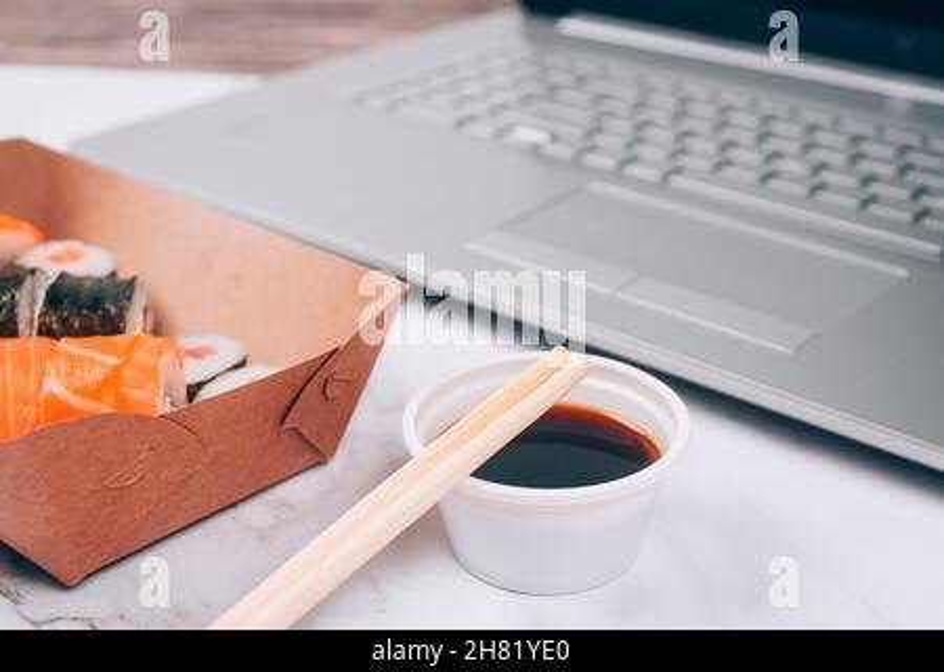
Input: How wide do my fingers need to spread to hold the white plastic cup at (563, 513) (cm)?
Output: ~5.8 cm
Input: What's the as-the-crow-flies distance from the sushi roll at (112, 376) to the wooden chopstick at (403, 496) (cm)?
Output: ~9.4 cm
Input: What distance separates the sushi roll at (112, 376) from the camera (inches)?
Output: ~17.0 in
